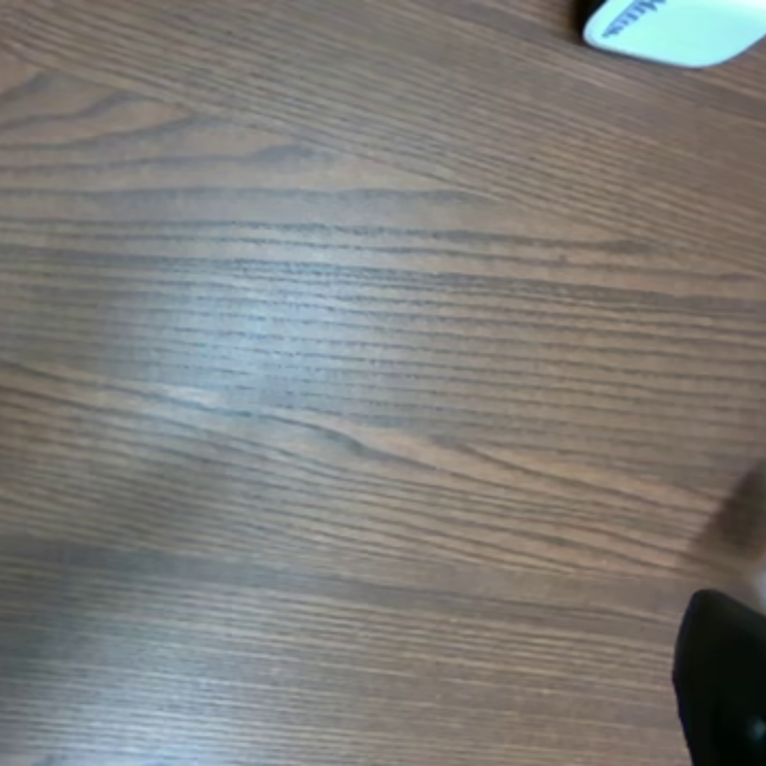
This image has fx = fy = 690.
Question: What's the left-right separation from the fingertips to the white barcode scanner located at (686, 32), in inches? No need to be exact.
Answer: It's 7 inches to the right.

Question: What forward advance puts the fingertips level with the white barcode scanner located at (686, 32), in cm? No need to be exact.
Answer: Estimated 30 centimetres.

